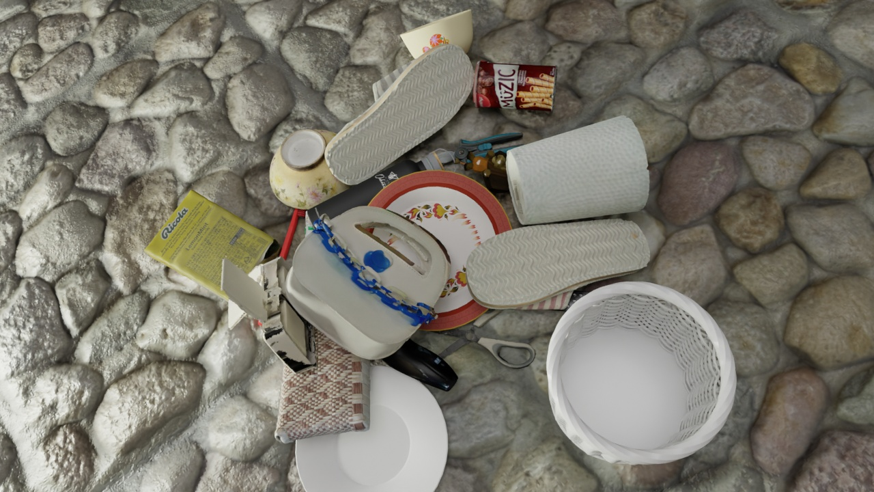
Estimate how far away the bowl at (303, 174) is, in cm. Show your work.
Opposite edges: (308, 129), (308, 209)
True size ≈ 12.5 cm
Size in the image = 209 - 129 = 80 px
Focal length ≈ 630 px
Depth = focal length * true size / size in the image = 630 * 12.5 / 80 = 98.4 cm
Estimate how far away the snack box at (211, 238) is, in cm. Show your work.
Opposite edges: (167, 219), (253, 269)
True size ≈ 15.2 cm
Size in the image = sqrt((253 - 167)^2 + (269 - 219)^2) = 99 px
Depth = focal length * true size / size in the image = 630 * 15.2 / 99 = 96.7 cm
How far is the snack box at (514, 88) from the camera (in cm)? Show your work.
Opposite edges: (473, 83), (554, 89)
True size ≈ 12.5 cm
Size in the image = sqrt((554 - 473)^2 + (89 - 83)^2) = 81 px
Depth = focal length * true size / size in the image = 630 * 12.5 / 81 = 97.2 cm
